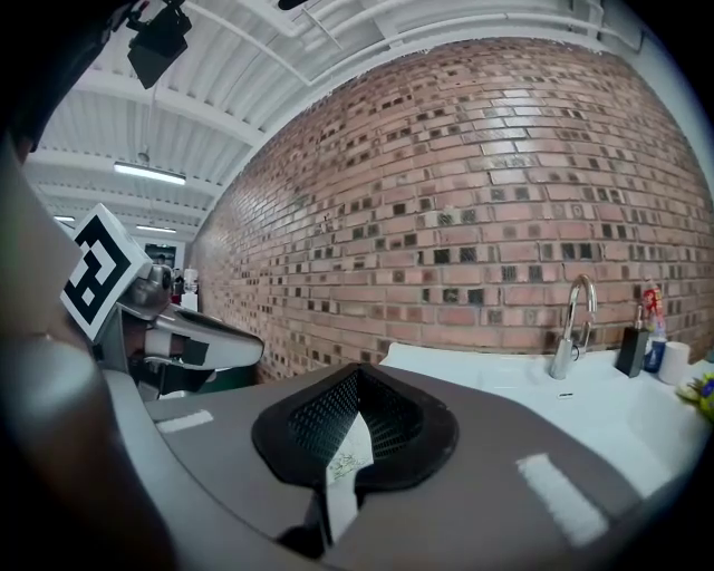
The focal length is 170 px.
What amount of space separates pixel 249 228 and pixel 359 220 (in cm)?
113.5

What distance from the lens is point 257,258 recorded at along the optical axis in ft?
3.685

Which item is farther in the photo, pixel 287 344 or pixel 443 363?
pixel 287 344

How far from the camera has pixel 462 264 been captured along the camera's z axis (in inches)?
17.76

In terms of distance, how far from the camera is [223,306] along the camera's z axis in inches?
62.66

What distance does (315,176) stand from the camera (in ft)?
2.686

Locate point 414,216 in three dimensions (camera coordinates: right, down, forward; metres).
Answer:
(0.188, -0.219, 0.533)

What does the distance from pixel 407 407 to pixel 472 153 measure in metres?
0.706

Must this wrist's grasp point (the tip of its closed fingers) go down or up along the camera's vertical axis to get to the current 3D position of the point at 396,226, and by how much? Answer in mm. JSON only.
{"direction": "up", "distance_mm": 245}

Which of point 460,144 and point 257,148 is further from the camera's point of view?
point 257,148

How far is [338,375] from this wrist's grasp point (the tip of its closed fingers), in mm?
20

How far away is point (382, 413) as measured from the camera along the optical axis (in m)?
0.075

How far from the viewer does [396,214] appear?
22.34 inches

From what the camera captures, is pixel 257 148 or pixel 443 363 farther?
pixel 257 148

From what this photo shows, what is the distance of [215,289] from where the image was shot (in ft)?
5.988

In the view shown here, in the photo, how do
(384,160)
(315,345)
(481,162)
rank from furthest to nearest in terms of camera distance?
1. (315,345)
2. (384,160)
3. (481,162)

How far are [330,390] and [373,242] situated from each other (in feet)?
1.909

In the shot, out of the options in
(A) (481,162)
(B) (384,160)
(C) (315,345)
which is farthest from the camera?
(C) (315,345)

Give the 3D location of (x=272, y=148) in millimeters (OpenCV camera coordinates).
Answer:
(-785, -1211, 1194)

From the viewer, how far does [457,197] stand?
0.455 meters

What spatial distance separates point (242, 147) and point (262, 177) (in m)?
1.374

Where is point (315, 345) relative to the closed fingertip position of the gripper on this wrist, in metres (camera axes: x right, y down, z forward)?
(-0.203, 0.253, 0.655)

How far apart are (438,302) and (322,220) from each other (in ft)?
2.019

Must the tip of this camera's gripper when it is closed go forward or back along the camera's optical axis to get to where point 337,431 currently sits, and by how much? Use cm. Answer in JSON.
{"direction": "back", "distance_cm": 3.3}

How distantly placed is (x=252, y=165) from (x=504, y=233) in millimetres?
2194

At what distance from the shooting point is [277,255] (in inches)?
38.02

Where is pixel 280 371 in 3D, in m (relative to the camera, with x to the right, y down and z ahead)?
(-0.495, 0.573, 0.929)
